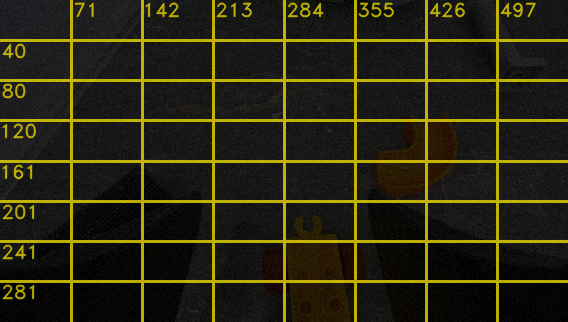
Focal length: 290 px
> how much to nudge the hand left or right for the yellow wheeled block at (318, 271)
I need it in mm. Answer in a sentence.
The arm's lateral step to align the jaws with the yellow wheeled block at (318, 271) is 19 millimeters to the right.
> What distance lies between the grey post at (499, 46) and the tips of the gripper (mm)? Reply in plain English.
Distance from the fingertips to the grey post at (499, 46): 260 millimeters.
